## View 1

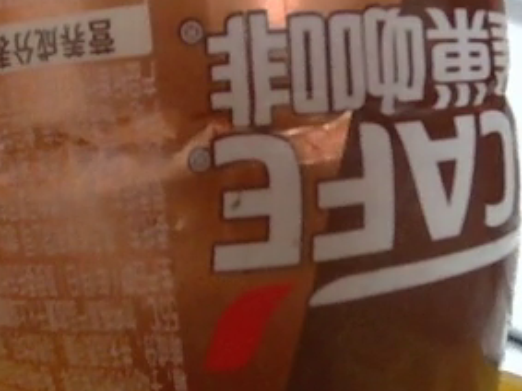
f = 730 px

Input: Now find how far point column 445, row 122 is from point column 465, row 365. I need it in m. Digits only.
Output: 0.022
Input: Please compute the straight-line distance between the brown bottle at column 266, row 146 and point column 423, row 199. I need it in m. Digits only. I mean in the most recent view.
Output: 0.015
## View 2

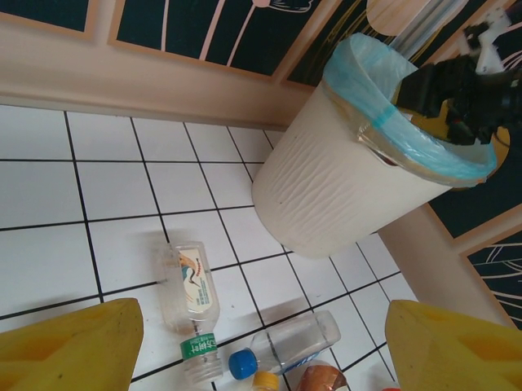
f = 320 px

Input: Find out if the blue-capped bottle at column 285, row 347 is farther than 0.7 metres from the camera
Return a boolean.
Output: false
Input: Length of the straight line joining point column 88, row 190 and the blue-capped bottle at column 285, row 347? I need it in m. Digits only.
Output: 0.339
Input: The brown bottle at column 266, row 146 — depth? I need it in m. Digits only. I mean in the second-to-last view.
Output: 0.057
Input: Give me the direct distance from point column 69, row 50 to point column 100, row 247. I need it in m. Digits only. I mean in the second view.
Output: 0.291
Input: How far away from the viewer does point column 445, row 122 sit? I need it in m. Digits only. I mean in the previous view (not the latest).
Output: 0.063
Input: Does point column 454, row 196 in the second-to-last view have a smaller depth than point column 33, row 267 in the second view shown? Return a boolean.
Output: true
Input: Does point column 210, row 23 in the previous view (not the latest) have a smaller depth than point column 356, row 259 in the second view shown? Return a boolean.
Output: true
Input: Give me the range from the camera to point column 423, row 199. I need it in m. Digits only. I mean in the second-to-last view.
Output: 0.062
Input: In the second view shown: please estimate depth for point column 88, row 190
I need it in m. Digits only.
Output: 0.442
